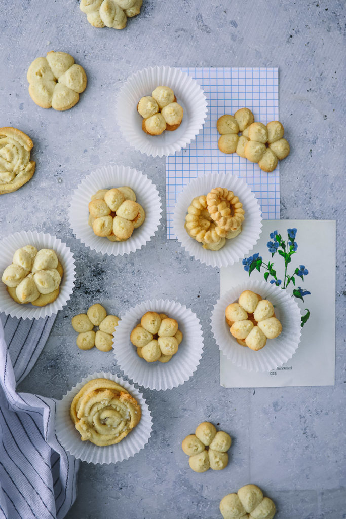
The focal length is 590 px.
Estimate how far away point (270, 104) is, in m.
0.48
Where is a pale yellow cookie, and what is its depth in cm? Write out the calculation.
Location: (56, 81)
Opposite edges: (31, 63), (79, 98)
Size in the image = √((79 − 31)² + (98 − 63)²) = 59 px
Real size ≈ 4.6 cm
Depth = focal length × real size ÷ size in the image = 590 × 4.6 ÷ 59 = 46.0 cm
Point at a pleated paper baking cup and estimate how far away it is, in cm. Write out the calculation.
Location: (107, 450)
Opposite edges: (55, 424), (151, 431)
Size in the image = √((151 − 55)² + (431 − 424)²) = 96 px
Real size ≈ 7.4 cm
Depth = focal length × real size ÷ size in the image = 590 × 7.4 ÷ 96 = 45.5 cm
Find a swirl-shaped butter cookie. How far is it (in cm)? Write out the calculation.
Location: (104, 412)
Opposite edges: (72, 402), (138, 423)
Size in the image = √((138 − 72)² + (423 − 402)²) = 69 px
Real size ≈ 5.2 cm
Depth = focal length × real size ÷ size in the image = 590 × 5.2 ÷ 69 = 44.5 cm
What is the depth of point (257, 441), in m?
0.49
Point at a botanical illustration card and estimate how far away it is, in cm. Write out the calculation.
Location: (307, 285)
Opposite edges: (288, 385), (298, 220)
Size in the image = √((298 − 288)² + (385 − 220)²) = 165 px
Real size ≈ 13.7 cm
Depth = focal length × real size ÷ size in the image = 590 × 13.7 ÷ 165 = 49.0 cm
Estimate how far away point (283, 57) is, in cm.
48.3
